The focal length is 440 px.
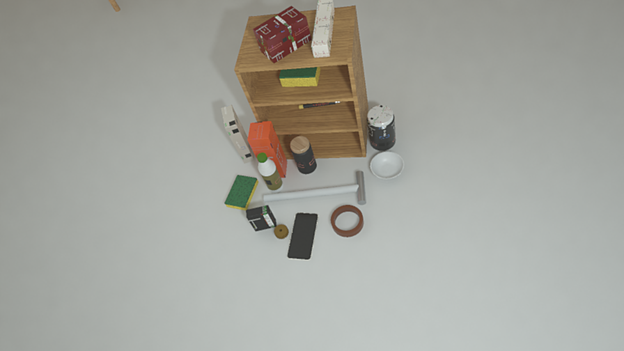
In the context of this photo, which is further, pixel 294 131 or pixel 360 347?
pixel 294 131

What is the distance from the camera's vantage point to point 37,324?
134.4cm

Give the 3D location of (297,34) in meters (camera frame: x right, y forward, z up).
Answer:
(-0.037, 1.155, 0.368)

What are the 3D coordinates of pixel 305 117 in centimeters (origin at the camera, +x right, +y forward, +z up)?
(-2.1, 140.9, 18.5)

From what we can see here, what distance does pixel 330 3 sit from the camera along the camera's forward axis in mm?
1204

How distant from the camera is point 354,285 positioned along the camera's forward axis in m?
1.223

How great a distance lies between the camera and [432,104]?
1528mm

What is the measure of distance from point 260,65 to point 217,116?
22.33 inches

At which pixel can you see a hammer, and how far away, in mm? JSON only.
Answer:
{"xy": [324, 191], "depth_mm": 1384}

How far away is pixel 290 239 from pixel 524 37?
113.2 centimetres

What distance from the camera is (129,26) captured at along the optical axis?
2162 mm

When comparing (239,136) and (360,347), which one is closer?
(360,347)

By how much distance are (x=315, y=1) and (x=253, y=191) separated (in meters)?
1.008

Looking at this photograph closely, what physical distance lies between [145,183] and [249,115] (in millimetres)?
448

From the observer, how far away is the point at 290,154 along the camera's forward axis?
1511mm

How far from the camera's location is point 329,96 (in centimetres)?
125.3

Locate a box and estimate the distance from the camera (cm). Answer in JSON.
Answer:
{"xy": [283, 34], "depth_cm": 112.7}

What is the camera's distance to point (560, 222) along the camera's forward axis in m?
1.211

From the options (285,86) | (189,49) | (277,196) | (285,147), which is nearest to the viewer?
(285,86)
